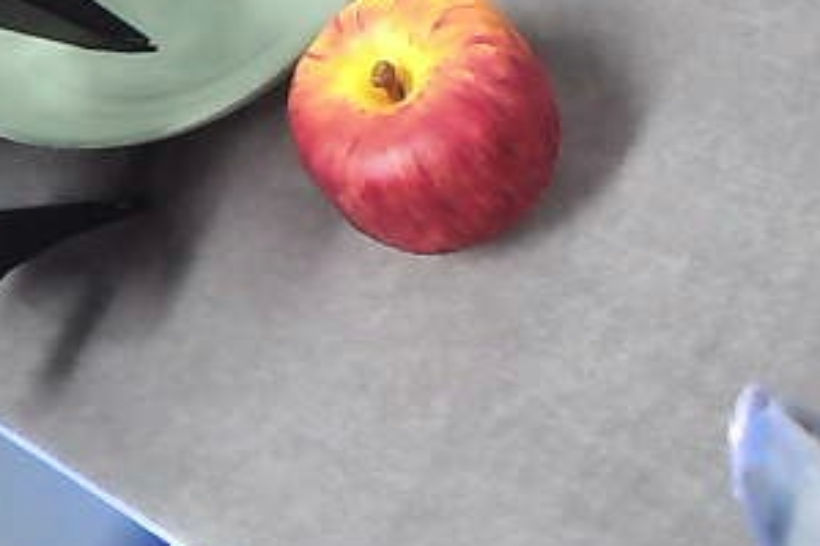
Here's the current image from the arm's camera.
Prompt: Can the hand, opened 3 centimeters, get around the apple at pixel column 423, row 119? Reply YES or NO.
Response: NO

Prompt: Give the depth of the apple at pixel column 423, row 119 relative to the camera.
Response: 31.0 centimeters

